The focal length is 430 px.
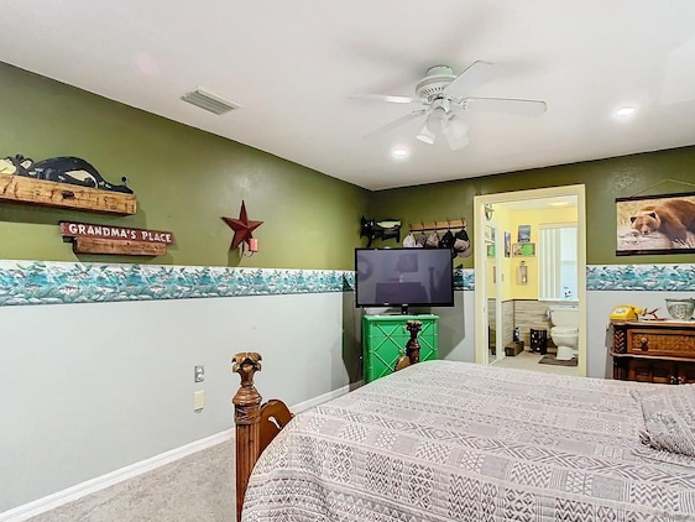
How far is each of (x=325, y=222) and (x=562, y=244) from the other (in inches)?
170

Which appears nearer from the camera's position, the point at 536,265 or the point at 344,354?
the point at 344,354

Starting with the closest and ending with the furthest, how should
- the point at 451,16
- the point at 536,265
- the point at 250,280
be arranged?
1. the point at 451,16
2. the point at 250,280
3. the point at 536,265

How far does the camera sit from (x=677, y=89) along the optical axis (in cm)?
257

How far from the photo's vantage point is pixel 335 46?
7.08 feet

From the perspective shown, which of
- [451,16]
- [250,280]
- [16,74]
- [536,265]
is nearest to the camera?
[451,16]

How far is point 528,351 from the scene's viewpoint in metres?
6.79

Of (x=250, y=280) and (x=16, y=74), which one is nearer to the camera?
(x=16, y=74)

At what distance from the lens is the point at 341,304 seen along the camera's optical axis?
4772 millimetres

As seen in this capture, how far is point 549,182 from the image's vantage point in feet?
14.1

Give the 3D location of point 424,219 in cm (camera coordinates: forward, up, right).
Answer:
(508, 48, 91)

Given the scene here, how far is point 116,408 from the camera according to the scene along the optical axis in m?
2.74

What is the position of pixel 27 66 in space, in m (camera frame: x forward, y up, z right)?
(2.40, 1.04, -1.70)

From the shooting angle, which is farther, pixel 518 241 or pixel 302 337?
pixel 518 241

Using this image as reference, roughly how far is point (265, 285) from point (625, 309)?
3.10 meters

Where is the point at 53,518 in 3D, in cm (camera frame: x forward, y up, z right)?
(231, -136, -154)

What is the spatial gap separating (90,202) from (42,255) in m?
0.39

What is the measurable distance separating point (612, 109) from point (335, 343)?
3.22m

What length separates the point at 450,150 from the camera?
382 cm

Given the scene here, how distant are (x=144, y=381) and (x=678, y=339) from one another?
12.7ft

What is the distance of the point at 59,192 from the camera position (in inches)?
97.5

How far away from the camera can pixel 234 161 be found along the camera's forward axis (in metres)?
3.63

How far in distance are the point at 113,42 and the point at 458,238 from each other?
12.0 feet
